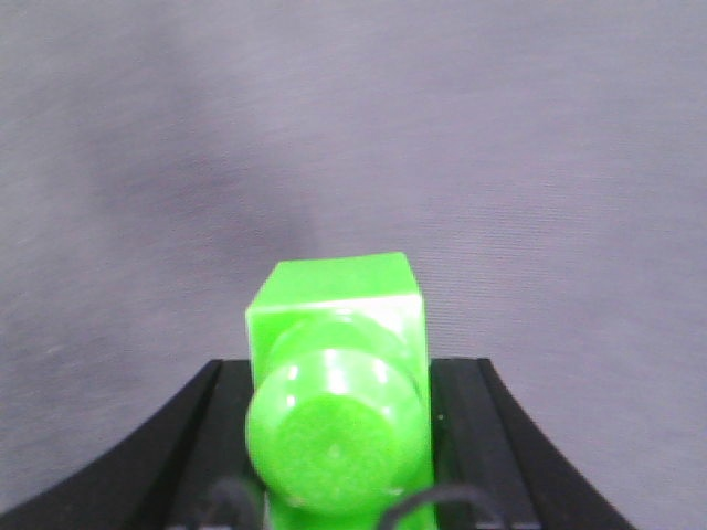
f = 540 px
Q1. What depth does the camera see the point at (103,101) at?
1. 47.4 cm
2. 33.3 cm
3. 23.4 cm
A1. 3. 23.4 cm

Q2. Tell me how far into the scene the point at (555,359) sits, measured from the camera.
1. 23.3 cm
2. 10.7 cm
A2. 1. 23.3 cm

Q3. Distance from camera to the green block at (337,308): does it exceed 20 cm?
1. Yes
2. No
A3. 2. No

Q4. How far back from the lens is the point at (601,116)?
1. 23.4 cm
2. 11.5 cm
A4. 1. 23.4 cm

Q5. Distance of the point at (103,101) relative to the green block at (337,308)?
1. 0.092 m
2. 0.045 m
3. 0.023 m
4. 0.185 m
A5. 4. 0.185 m

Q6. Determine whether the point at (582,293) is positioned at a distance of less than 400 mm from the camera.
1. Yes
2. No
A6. 1. Yes

